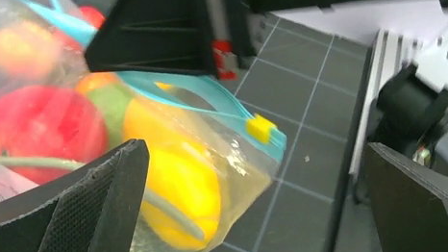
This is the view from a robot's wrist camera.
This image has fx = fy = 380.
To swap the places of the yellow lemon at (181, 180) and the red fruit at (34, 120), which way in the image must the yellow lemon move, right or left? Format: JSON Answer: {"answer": "left"}
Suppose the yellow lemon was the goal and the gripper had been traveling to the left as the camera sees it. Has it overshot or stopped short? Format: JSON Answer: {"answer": "stopped short"}
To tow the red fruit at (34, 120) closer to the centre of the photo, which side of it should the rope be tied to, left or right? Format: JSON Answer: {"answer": "right"}
